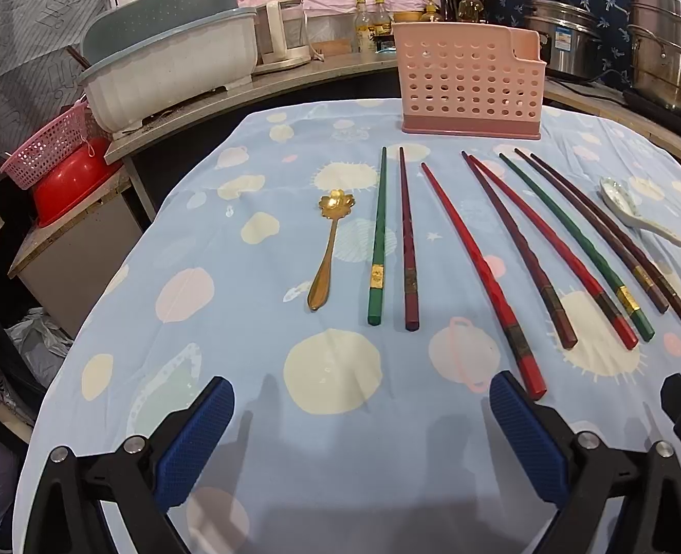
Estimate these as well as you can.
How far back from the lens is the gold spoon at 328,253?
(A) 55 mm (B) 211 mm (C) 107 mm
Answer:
B
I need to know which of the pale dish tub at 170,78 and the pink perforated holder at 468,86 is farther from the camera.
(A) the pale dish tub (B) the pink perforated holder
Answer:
A
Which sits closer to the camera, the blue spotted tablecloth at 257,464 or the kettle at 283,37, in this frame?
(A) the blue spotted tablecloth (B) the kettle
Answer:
A
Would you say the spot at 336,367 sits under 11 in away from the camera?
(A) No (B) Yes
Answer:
B
